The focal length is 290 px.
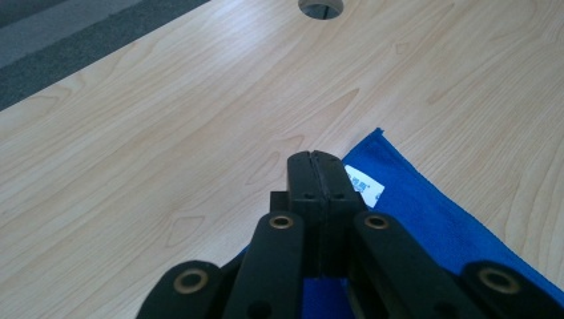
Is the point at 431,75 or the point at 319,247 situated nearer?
the point at 319,247

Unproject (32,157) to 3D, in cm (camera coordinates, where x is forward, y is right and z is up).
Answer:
(22.1, -19.2, 0.2)

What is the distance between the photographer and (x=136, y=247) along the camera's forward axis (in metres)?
0.193

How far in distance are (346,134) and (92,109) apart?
8.41 inches

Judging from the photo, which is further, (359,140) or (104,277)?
(359,140)

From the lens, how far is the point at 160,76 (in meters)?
0.259

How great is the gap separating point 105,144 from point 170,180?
2.53 inches

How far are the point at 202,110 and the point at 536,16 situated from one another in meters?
0.369

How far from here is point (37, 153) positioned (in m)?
0.222

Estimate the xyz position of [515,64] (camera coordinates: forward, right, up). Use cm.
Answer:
(27.9, 22.7, 9.3)

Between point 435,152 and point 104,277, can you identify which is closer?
point 104,277

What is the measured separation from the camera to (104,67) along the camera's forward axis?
0.862 ft

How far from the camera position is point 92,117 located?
0.780ft

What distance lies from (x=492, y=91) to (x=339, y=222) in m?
0.265

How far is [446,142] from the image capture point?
0.237 m

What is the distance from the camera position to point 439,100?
0.256 metres

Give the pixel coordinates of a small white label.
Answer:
(365, 185)

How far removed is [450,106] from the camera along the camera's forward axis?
25.4 centimetres
